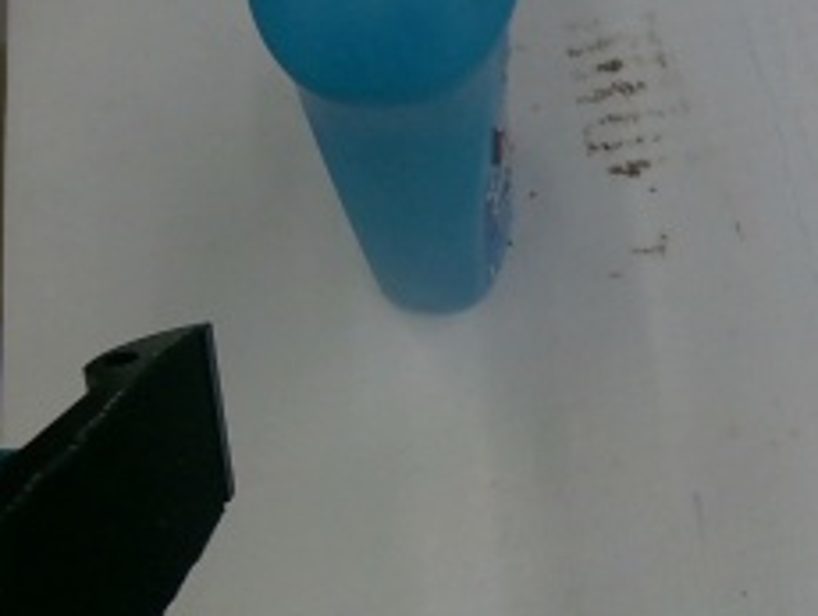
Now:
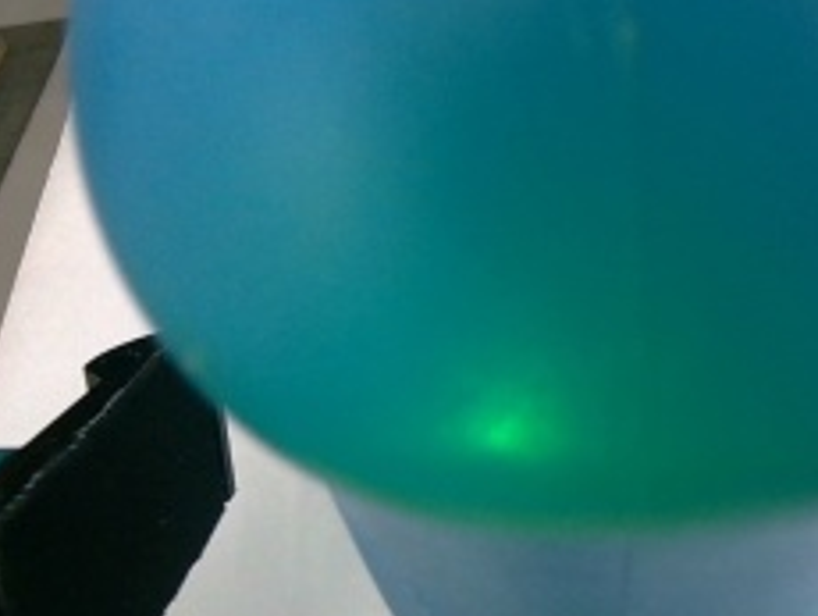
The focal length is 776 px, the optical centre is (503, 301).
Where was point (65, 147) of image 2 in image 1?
out of view
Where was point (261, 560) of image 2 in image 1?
[233, 180]
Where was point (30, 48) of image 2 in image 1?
out of view
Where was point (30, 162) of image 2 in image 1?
out of view
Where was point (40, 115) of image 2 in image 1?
out of view
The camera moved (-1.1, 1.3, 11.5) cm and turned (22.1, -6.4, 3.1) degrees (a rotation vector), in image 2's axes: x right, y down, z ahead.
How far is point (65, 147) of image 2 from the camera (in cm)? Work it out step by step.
Match in image 1: out of view, so can't triangulate
Estimated depth: about 28.9 cm
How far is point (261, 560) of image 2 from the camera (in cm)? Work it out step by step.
Match in image 1: (233, 180)
Lens distortion: small
With the camera's turn undone = (233, 180) rotated by (-22.1, 6.4, -3.1) degrees = (326, 495)
Parallax in x = 326 - 261 = 65 px
Pixels from centre = 326 - 503 = -177 px
Depth = (focal length * move right - pixels from centre * move ahead) / parallax = (776 * (-1.1) - (-177) * 11.5) / 65 = (-853.6 - (-2035.5)) / 65 = 1181.9 / 65 = 18.2 cm
